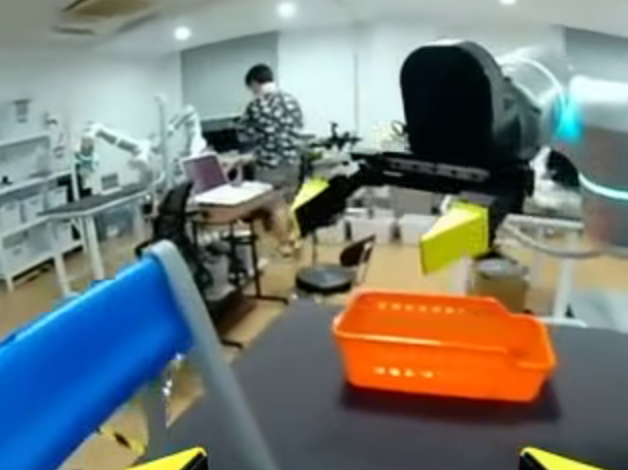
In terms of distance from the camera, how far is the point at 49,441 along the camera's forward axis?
0.548 feet

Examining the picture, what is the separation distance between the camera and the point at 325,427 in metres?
0.478

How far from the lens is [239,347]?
7.181 feet

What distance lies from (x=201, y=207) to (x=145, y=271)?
188.6cm

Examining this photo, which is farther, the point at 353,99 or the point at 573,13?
the point at 353,99

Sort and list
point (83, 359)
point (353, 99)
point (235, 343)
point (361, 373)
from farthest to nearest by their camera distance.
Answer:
1. point (353, 99)
2. point (235, 343)
3. point (361, 373)
4. point (83, 359)

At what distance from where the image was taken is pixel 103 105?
4.807 meters

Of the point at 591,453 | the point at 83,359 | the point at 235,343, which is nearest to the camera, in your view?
the point at 83,359

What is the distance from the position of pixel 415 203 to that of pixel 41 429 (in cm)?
391.2

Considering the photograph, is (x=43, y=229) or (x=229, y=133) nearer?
(x=43, y=229)

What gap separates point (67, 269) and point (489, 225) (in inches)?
174.44

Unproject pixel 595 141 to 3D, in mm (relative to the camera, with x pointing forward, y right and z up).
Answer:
(321, 251, 96)

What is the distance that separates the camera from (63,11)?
3075mm

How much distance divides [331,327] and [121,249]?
4164 millimetres

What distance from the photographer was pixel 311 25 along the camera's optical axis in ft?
17.143

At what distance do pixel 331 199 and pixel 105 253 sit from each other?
4.559 m

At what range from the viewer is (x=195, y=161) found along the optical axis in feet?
7.450

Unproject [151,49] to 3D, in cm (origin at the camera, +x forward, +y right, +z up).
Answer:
(539.5, -236.6, 273.0)

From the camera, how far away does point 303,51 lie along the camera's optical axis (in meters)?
5.397

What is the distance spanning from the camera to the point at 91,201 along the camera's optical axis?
2908 millimetres

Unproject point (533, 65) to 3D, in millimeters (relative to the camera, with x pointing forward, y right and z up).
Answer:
(342, 199, 170)

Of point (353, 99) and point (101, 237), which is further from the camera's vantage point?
point (353, 99)

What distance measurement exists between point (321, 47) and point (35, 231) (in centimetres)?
410.3
